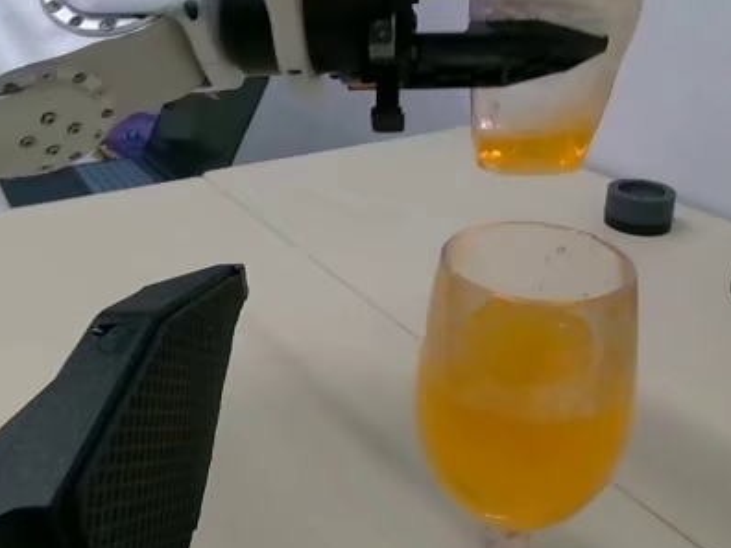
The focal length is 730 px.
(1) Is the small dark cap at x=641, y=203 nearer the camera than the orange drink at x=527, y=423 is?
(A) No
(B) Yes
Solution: A
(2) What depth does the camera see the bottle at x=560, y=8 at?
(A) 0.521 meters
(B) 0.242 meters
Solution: B
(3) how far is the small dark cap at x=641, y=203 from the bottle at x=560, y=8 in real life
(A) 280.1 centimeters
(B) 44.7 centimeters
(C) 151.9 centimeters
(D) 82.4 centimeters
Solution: B
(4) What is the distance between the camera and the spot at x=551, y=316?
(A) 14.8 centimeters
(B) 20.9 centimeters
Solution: B
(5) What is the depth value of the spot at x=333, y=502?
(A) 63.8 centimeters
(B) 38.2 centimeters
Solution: B
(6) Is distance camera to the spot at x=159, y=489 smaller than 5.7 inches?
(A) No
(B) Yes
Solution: B
